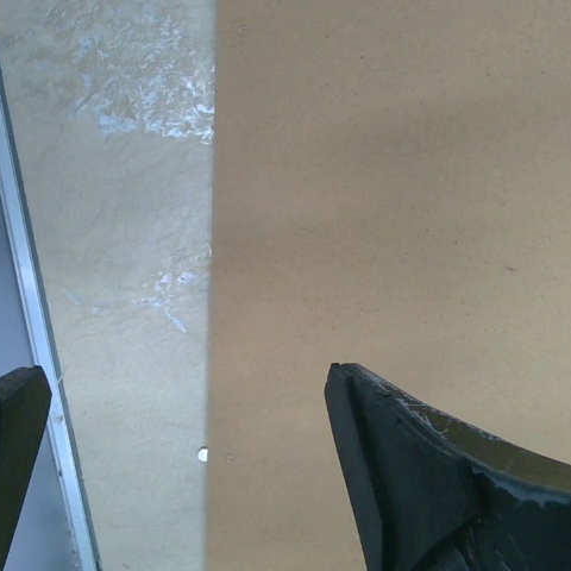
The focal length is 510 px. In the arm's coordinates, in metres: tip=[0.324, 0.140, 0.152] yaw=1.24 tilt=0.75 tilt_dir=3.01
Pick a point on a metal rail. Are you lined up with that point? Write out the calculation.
Metal rail: pixel (19, 238)
Where the gripper would land if it went straight down: (246, 311)
Gap right in the picture: about -0.141 m
Gap up in the picture: about 0.039 m
Picture right, in the arm's axes = (cos(yaw), sin(yaw)) = (cos(1.24), sin(1.24)) = (0.325, 0.946)
Picture up, in the arm's axes = (-sin(yaw), cos(yaw)) = (-0.946, 0.325)
Move = gap right * picture right + gap up * picture up = -0.141 * (0.325, 0.946) + 0.039 * (-0.946, 0.325) = (-0.083, -0.121) m
Target = tip + move = (0.324, 0.140) + (-0.083, -0.121) = (0.241, 0.019) m
Distance to move = sqrt((-0.083)^2 + (-0.121)^2) = 0.147 m
Lined up (within 0.02 m)? 0.147 >= 0.02, so no
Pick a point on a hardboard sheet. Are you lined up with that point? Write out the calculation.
Hardboard sheet: pixel (465, 214)
Where the gripper would land if it went straight down: (246, 311)
Gap right in the picture: about 0.110 m
Gap up in the picture: about 0.052 m
Picture right, in the arm's axes = (cos(yaw), sin(yaw)) = (cos(1.24), sin(1.24)) = (0.325, 0.946)
Picture up, in the arm's axes = (-sin(yaw), cos(yaw)) = (-0.946, 0.325)
Move = gap right * picture right + gap up * picture up = 0.110 * (0.325, 0.946) + 0.052 * (-0.946, 0.325) = (-0.013, 0.121) m
Target = tip + move = (0.324, 0.140) + (-0.013, 0.121) = (0.311, 0.261) m
Distance to move = sqrt((-0.013)^2 + 0.121^2) = 0.122 m
Lined up (within 0.02 m)? 0.122 >= 0.02, so no
